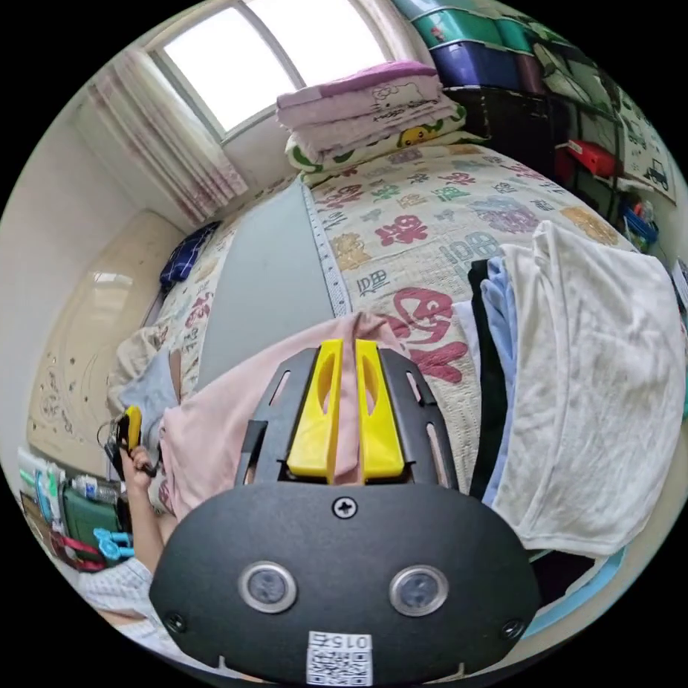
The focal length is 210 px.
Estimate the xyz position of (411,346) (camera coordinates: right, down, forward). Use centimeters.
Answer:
(12.2, 0.4, 37.0)

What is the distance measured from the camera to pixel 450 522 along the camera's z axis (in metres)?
0.038

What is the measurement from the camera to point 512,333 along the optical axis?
21.2cm

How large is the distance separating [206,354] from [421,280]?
646 millimetres

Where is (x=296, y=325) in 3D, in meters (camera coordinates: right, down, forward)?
(-0.108, -0.041, 0.464)

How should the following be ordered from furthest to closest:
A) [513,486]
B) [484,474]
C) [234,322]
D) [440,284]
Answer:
[234,322] > [440,284] > [484,474] > [513,486]

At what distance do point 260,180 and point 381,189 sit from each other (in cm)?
131.4

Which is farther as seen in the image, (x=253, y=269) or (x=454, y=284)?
(x=253, y=269)

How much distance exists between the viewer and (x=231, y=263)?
844 mm

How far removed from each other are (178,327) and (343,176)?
1.100 metres

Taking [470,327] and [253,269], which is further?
[253,269]

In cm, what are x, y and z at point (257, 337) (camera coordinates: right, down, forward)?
(-21.7, -1.6, 50.2)

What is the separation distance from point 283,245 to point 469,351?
684mm

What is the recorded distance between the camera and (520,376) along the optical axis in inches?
7.52

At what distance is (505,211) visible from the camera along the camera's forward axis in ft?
1.360

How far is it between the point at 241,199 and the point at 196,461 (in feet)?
6.279

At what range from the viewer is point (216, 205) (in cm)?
135.3

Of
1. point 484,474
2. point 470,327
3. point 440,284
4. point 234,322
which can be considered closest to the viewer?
point 484,474

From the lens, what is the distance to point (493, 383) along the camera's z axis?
243mm

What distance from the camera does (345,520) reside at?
0.134 ft

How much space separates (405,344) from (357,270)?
0.797 feet

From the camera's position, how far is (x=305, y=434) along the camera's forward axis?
69 millimetres

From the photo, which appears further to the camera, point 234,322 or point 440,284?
point 234,322
